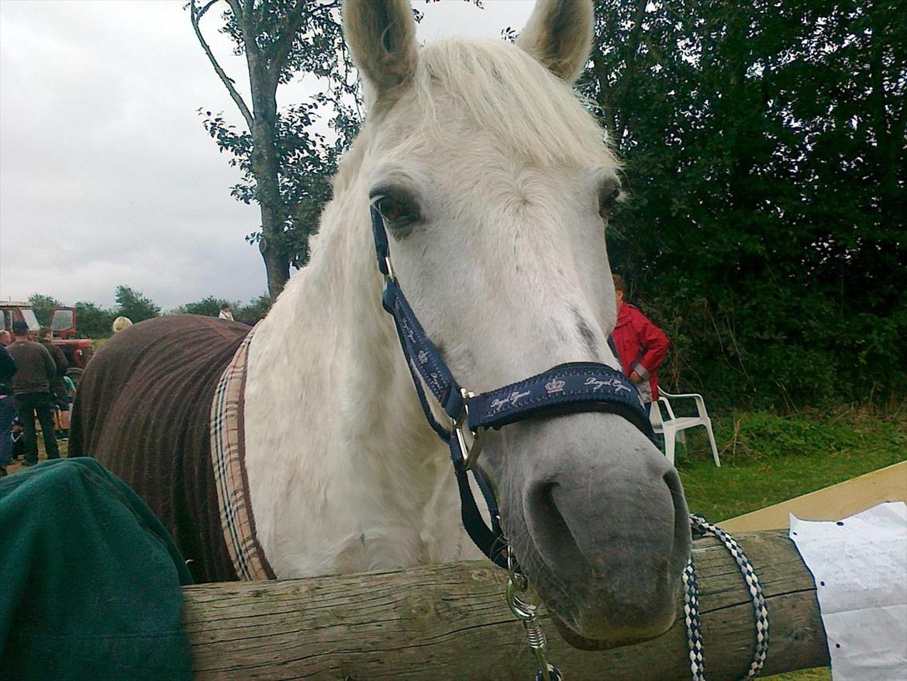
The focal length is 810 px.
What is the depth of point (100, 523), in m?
0.652
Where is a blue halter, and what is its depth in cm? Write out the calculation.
Pixel: (496, 402)
Edge pixels: (382, 303), (651, 437)
Size in pixels = √((651 - 382)² + (437 - 303)²) = 301 px
Real size ≈ 25.8 cm
Depth = focal length × real size / size in pixels = 810 × 25.8 / 301 = 69.4 cm
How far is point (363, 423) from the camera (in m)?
0.905
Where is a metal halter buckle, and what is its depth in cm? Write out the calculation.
Pixel: (462, 434)
Edge pixels: (462, 388), (471, 468)
Size in pixels = √((471 - 462)² + (468 - 388)²) = 81 px
Real size ≈ 7.1 cm
Depth = focal length × real size / size in pixels = 810 × 7.1 / 81 = 71.0 cm
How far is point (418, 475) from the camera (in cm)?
91.2
